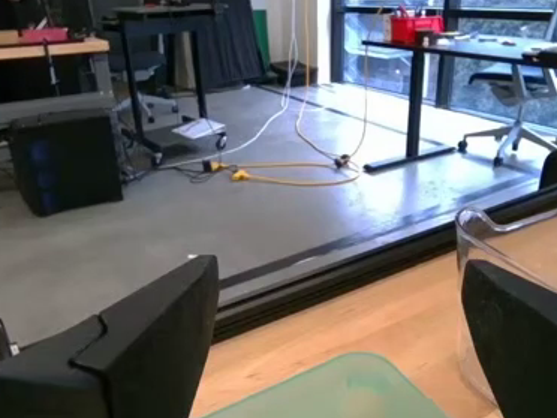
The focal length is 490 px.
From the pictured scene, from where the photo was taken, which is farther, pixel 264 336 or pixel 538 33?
pixel 538 33

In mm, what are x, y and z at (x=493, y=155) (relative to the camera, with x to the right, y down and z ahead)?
(1473, -370, 3257)

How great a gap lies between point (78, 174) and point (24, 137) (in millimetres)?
320

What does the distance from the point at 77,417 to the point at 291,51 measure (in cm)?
537.6

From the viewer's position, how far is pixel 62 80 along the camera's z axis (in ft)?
8.55

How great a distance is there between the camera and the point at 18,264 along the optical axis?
214.1cm

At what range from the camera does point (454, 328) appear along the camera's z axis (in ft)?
1.18

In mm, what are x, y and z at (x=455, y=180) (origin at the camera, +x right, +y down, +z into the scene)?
(1065, -172, 2867)

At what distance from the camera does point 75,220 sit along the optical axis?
2.52 m

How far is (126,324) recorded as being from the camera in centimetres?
7.3

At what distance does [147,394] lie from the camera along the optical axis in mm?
72

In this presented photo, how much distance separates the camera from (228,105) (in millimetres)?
4684

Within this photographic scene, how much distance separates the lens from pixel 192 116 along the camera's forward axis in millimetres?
3828

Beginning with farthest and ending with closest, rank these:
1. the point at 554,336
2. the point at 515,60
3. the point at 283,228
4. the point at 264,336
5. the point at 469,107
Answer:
the point at 469,107 → the point at 283,228 → the point at 515,60 → the point at 264,336 → the point at 554,336

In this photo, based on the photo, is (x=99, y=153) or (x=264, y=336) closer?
(x=264, y=336)

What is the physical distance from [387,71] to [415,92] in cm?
178.3

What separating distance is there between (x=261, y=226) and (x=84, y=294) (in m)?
0.87

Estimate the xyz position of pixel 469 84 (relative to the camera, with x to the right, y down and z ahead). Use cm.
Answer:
(161.7, -105.3, 401.0)

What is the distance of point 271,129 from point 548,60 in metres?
2.31

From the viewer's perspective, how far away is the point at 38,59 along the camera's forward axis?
2523mm

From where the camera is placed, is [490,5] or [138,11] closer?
[138,11]

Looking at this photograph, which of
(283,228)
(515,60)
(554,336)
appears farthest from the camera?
(283,228)

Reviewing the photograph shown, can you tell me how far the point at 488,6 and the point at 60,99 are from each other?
123.13 inches
